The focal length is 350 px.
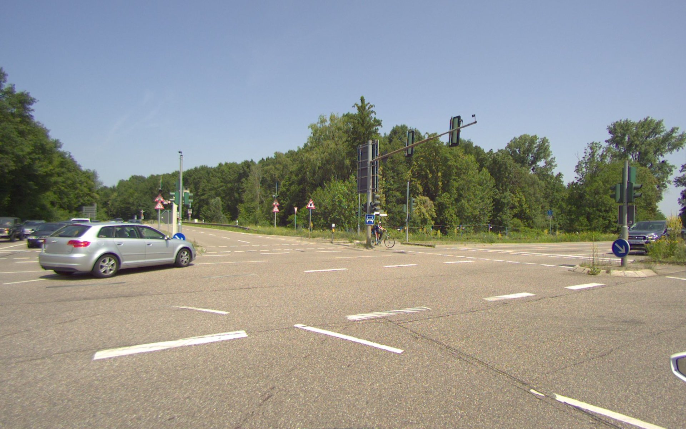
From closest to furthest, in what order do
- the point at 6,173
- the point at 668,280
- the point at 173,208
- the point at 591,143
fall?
1. the point at 668,280
2. the point at 173,208
3. the point at 6,173
4. the point at 591,143

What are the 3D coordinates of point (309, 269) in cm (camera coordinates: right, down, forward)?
(-108, 152, 1068)

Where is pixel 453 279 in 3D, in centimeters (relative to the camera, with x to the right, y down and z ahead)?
(277, 153, 901)

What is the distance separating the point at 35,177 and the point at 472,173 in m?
69.6

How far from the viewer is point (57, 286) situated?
24.3 feet

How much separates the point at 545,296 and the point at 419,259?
6.87m

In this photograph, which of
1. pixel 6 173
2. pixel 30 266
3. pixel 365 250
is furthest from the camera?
pixel 6 173

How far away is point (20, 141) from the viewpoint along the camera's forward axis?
4089cm

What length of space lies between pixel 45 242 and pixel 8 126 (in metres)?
41.6

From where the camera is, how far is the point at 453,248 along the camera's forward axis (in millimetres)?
20445

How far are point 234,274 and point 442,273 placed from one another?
19.0 ft

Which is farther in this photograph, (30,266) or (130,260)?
(130,260)

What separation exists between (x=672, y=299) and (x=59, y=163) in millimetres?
78053

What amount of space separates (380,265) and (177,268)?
6360 millimetres

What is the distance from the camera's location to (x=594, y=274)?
10037 millimetres

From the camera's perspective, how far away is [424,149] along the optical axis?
65.9 meters

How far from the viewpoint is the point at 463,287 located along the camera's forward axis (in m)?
7.72

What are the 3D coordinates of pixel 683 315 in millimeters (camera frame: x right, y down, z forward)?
(5612, 1573, 5845)

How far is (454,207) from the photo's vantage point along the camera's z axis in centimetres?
6578

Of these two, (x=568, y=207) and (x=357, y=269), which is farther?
(x=568, y=207)

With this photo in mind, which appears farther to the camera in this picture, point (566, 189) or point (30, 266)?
point (566, 189)

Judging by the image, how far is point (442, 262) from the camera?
517 inches

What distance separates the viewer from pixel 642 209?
79.0m
